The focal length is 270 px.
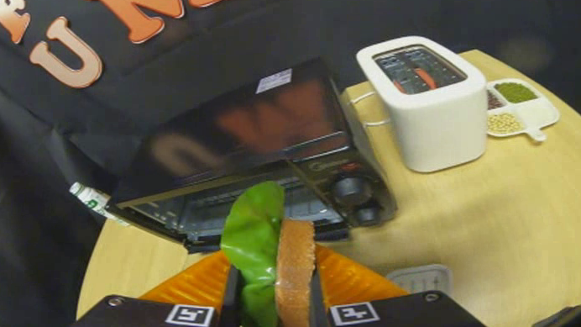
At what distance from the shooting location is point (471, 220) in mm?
268

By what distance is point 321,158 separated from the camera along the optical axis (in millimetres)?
203

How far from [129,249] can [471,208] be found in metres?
0.72

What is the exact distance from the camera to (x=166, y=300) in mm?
77

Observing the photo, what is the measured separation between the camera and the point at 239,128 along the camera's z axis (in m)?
0.29

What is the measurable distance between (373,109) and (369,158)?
32.8 cm

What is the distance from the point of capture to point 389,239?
1.021 feet

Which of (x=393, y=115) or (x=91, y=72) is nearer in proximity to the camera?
(x=393, y=115)

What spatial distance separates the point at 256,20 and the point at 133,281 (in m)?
0.74

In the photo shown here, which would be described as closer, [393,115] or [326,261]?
[326,261]

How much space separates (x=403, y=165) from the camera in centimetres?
37.8

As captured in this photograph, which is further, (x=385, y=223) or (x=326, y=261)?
(x=385, y=223)

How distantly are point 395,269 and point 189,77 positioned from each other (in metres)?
0.70

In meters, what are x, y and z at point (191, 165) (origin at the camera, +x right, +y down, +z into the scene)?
(-0.109, 0.003, 0.289)

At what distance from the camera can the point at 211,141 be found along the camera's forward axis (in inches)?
11.94

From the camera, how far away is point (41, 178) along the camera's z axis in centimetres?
81.0

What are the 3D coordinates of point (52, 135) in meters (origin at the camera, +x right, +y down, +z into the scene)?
(-1.020, -0.125, 0.850)
